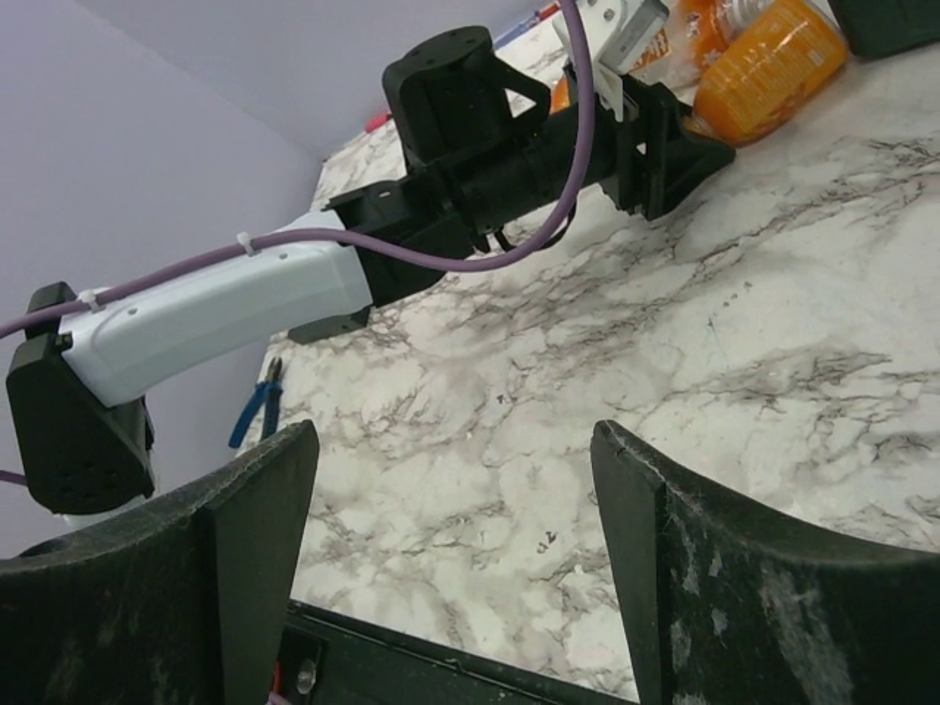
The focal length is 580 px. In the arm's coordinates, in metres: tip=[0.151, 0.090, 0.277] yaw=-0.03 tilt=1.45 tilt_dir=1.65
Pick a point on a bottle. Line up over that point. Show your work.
Bottle: at (790, 50)
Where the gripper would land: (790, 570)
Offset right in the image ≈ 0.106 m
Offset up in the image ≈ 0.308 m
Image right, in the arm's axes = (cos(yaw), sin(yaw)) = (cos(-0.03), sin(-0.03)) = (1.000, -0.030)
Image up, in the arm's axes = (-sin(yaw), cos(yaw)) = (0.030, 1.000)
Move = offset right × image right + offset up × image up = 0.106 × (1.000, -0.030) + 0.308 × (0.030, 1.000) = (0.115, 0.305) m
New position = tip + move = (0.151, 0.090) + (0.115, 0.305) = (0.266, 0.395) m
Distance to move = √(0.115² + 0.305²) = 0.326 m
Lined up already (within 0.02 m)? 0.326 ≥ 0.02, so no
